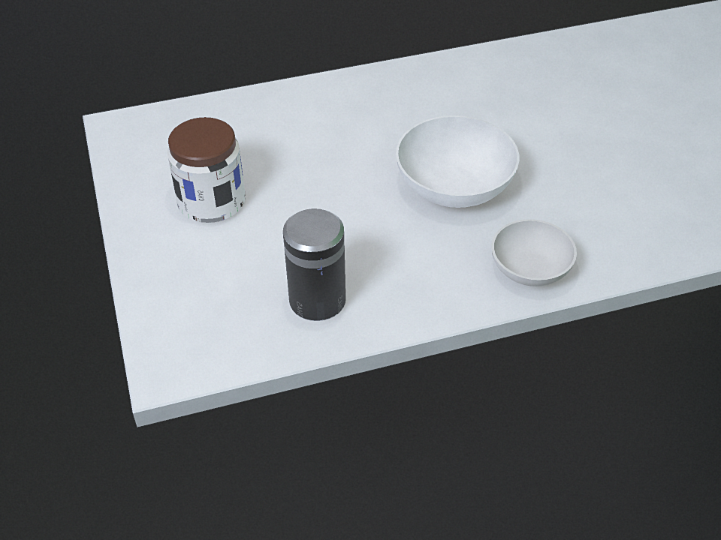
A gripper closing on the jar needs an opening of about 8.3 centimeters.
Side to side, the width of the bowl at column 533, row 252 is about 9.9 centimeters.
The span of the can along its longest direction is 13.1 centimeters.
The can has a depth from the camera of 104.3 centimeters.
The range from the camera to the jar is 116.0 centimeters.
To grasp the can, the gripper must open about 6.3 centimeters.
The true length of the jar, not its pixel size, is 13.0 centimeters.
